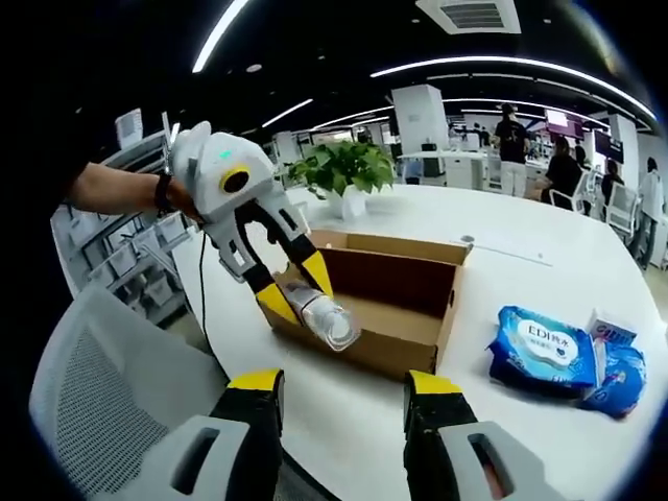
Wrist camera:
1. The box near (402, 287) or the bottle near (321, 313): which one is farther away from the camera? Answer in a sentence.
As for the box near (402, 287) and the bottle near (321, 313), the farther away is the box.
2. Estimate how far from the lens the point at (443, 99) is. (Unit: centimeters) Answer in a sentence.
Measured from the camera, the point at (443, 99) is 425.9 centimeters away.
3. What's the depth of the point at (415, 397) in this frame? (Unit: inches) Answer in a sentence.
Measured from the camera, the point at (415, 397) is 3.0 inches away.
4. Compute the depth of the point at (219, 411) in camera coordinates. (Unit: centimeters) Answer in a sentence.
From where the picture was taken, the point at (219, 411) is about 5.5 centimeters away.
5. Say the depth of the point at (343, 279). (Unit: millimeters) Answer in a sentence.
The depth of the point at (343, 279) is 430 millimeters.
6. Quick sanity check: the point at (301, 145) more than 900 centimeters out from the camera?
No
